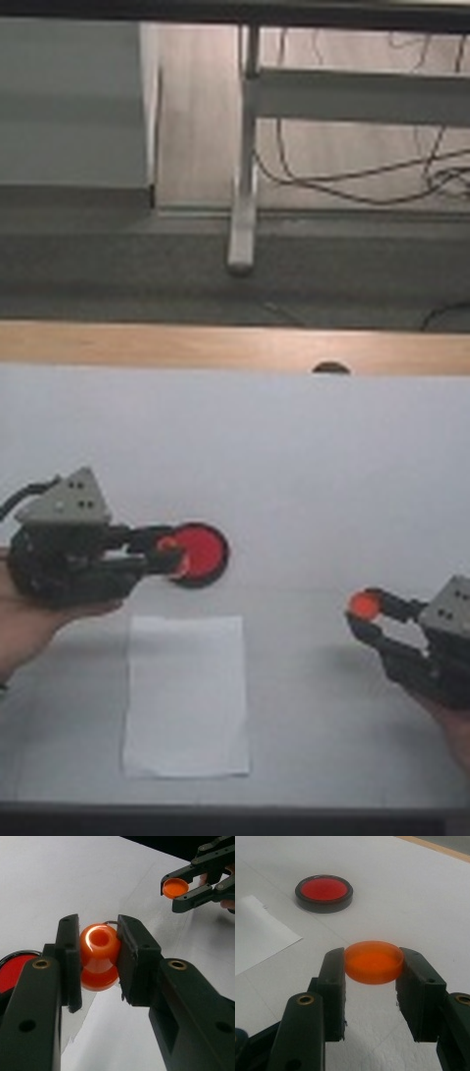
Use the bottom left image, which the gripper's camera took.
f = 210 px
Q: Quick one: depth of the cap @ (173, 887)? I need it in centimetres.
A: Looks like 25.3 cm.
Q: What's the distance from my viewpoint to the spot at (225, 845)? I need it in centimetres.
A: It's about 26.8 cm away.
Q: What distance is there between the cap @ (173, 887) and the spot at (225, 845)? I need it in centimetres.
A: I'd say 8.1 cm.
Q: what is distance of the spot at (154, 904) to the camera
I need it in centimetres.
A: Approximately 34.5 cm.
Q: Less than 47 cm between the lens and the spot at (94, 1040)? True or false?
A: True.
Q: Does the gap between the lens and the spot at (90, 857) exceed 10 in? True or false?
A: True.
